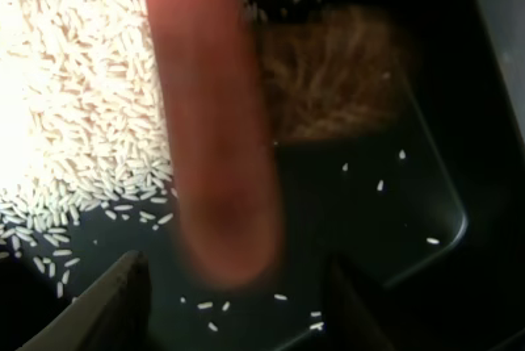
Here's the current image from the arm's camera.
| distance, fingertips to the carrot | 2.1 inches |
